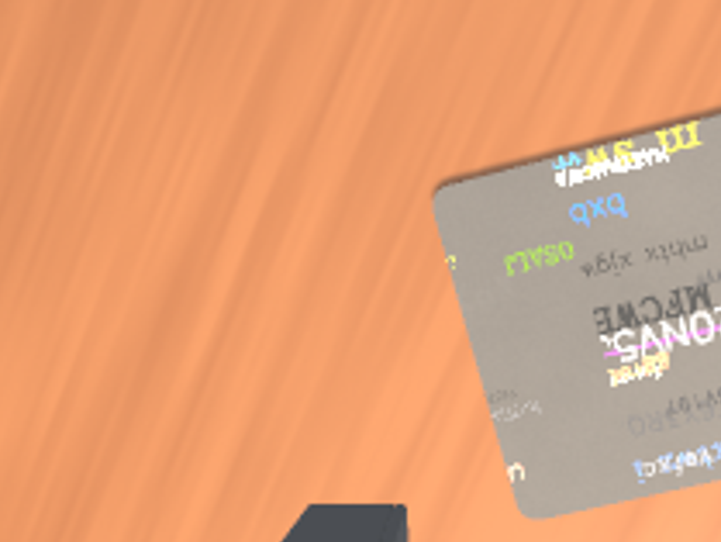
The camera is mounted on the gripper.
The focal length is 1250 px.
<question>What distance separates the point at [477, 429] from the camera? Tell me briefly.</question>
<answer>Roughly 0.196 metres from the viewpoint.</answer>
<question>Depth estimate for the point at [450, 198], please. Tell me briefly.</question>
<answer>That's 0.191 metres.</answer>
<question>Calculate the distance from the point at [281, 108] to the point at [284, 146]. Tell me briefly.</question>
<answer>Straight line: 0.006 metres.</answer>
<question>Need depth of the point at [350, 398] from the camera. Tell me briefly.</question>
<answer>Its depth is about 0.201 metres.</answer>
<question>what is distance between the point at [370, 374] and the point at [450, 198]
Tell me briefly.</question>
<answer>Roughly 0.031 metres.</answer>
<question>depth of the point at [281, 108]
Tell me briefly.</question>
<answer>Somewhere near 0.197 metres.</answer>
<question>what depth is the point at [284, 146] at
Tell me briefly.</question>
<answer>Approximately 0.198 metres.</answer>
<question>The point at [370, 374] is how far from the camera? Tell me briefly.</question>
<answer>Around 0.200 metres.</answer>
